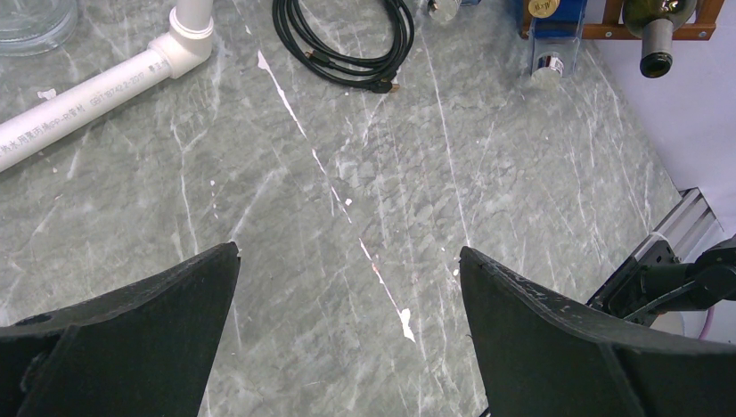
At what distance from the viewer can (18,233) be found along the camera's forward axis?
265 millimetres

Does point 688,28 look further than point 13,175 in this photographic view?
Yes

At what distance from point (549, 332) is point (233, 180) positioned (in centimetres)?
31.0

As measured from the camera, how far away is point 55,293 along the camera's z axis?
26.6 centimetres

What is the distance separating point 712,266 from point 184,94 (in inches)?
23.88

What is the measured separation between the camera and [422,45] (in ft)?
1.599

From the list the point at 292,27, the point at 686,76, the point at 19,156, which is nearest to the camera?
the point at 19,156

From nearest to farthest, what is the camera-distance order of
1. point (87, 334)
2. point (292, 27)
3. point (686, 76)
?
1. point (87, 334)
2. point (292, 27)
3. point (686, 76)

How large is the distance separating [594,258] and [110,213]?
56.9 cm

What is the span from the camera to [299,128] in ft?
1.254

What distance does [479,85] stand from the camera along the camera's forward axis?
20.34 inches

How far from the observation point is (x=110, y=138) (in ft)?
1.003

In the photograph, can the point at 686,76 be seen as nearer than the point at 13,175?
No

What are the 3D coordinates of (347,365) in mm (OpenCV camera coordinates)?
(-18, 141, 344)

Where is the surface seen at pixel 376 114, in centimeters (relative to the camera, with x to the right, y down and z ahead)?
(0.9, -10.5, 42.8)

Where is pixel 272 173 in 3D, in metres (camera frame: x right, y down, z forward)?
(-0.089, -0.033, 0.358)

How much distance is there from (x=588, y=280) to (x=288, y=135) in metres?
0.431

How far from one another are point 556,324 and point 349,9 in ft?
1.500

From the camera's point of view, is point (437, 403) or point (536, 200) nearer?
point (437, 403)

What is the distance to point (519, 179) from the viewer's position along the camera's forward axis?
0.504m

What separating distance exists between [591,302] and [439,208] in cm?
25.8

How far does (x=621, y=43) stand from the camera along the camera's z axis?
2.194 feet

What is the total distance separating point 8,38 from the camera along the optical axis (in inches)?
11.41
